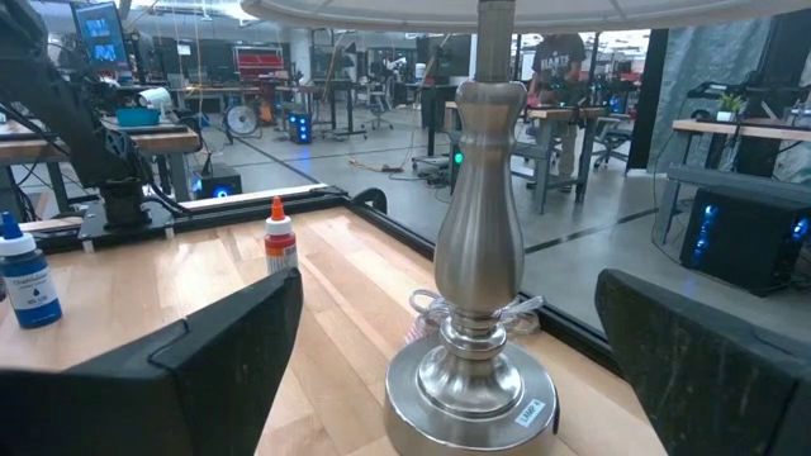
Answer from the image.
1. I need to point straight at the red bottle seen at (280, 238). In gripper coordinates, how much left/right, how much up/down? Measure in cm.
Left by 14.8 centimetres and down by 11.6 centimetres
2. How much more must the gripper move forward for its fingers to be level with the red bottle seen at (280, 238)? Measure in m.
About 0.326 metres
